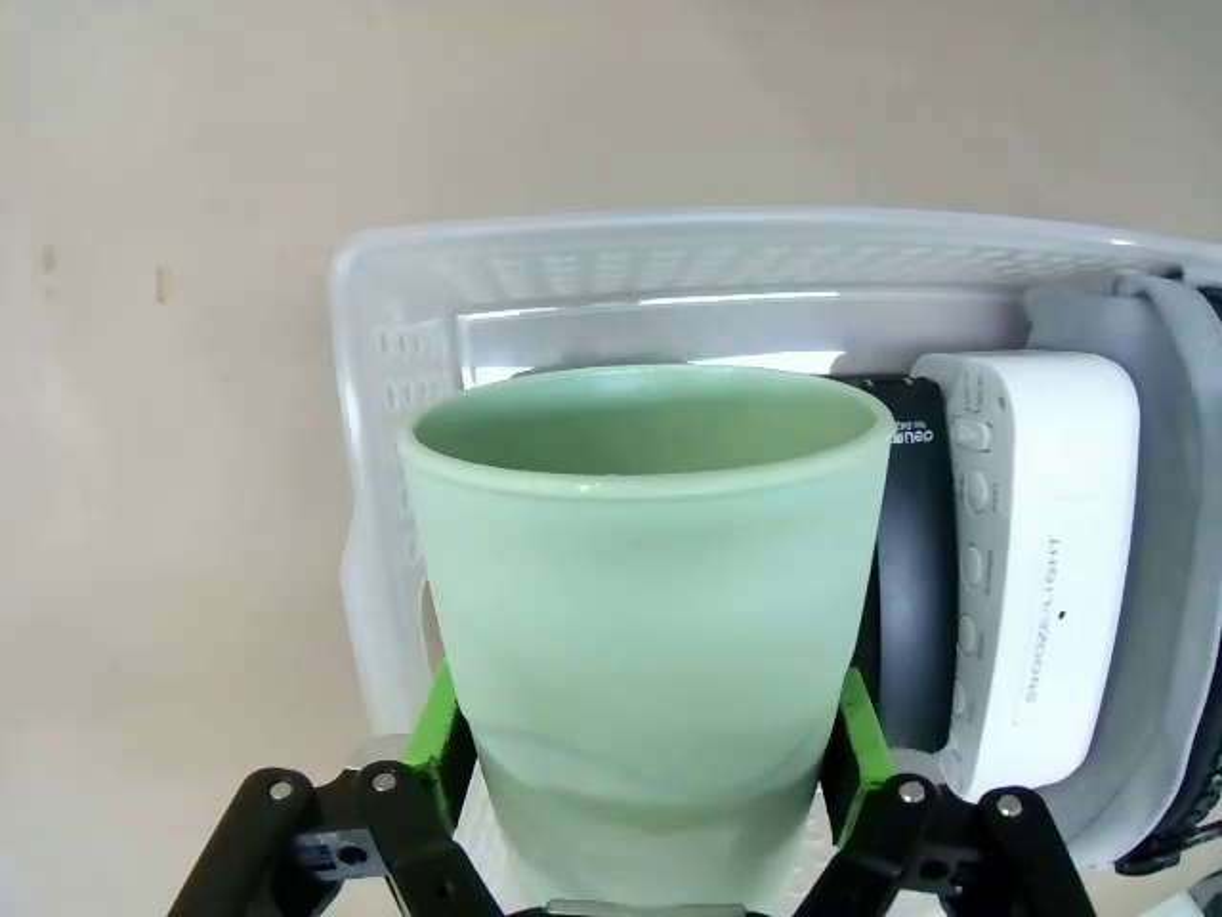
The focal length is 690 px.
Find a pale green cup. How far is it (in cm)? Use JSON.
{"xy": [646, 535], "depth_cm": 7.5}
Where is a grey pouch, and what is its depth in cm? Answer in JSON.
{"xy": [1156, 325], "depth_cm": 14.2}
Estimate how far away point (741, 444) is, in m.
0.131
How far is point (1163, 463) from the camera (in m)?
0.146
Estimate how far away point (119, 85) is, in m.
0.183
